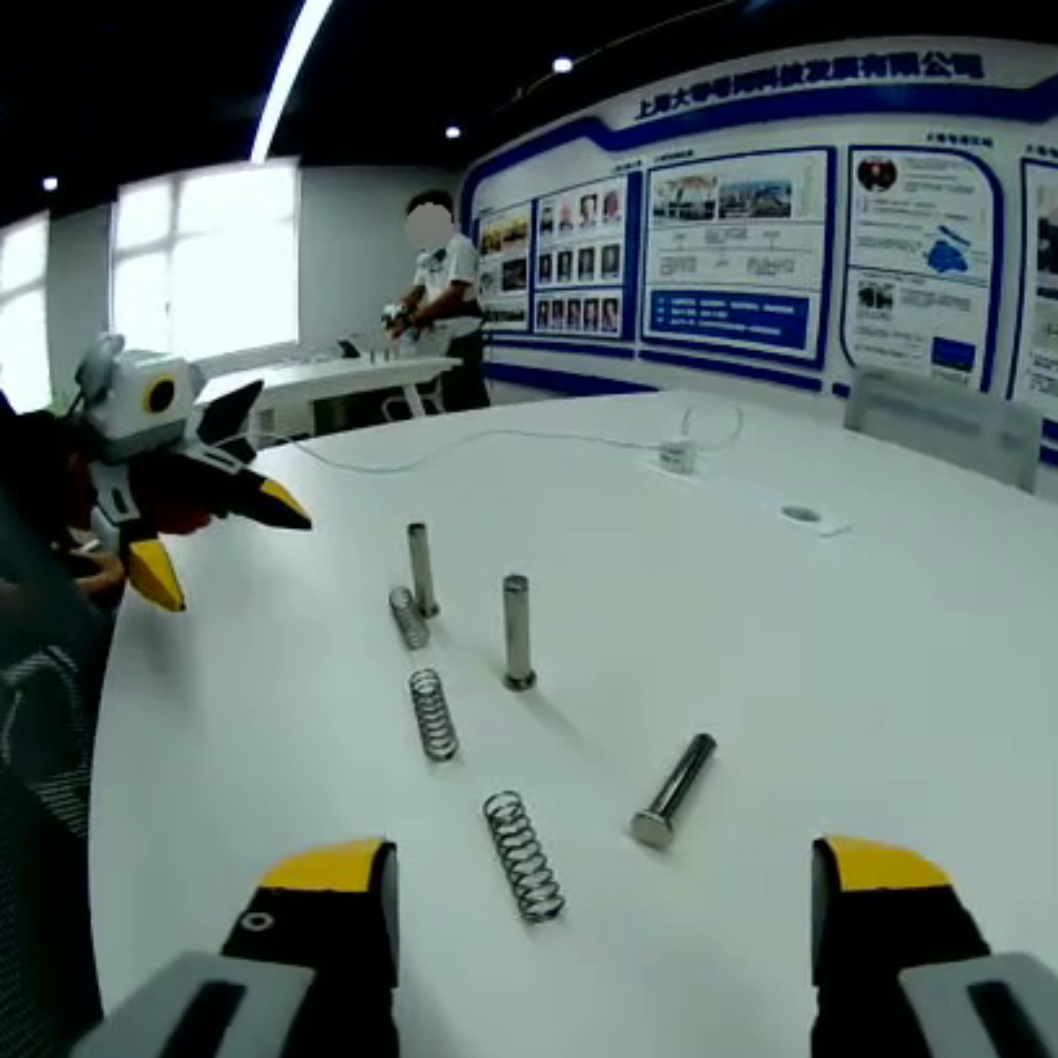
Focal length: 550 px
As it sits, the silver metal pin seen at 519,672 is 5.7 centimetres tall.
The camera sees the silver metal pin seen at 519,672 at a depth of 26.6 centimetres.
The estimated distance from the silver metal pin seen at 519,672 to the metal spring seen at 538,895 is 12.0 centimetres.
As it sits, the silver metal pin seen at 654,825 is 1.6 centimetres tall.
